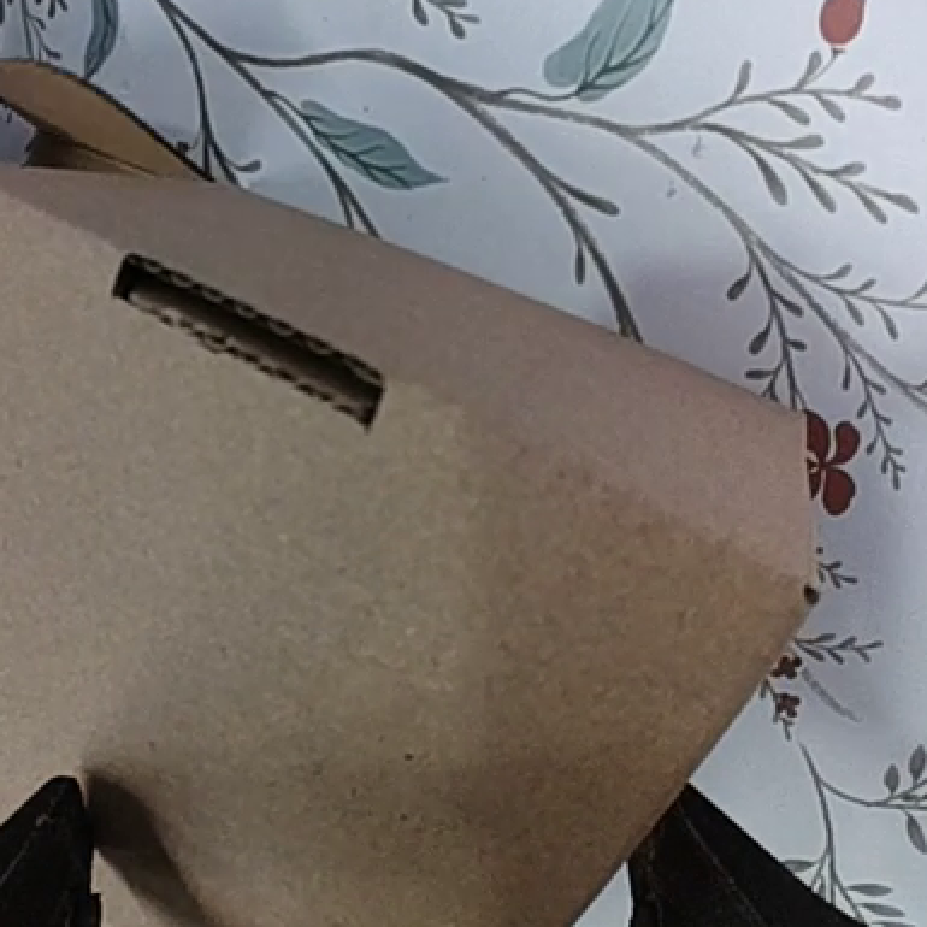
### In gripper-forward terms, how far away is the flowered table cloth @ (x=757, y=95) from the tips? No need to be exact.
About 4 centimeters

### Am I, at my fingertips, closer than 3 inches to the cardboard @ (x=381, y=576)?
Yes

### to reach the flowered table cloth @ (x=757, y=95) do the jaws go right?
Yes

